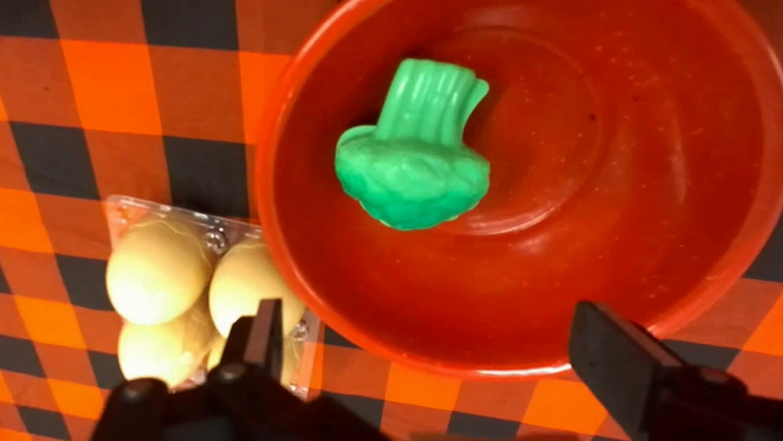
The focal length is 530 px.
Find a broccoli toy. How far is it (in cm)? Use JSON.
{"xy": [414, 169], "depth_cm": 17.4}
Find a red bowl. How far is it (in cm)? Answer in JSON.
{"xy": [546, 287], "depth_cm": 22.1}
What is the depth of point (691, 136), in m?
0.17
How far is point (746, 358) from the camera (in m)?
0.25
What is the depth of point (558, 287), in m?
0.22
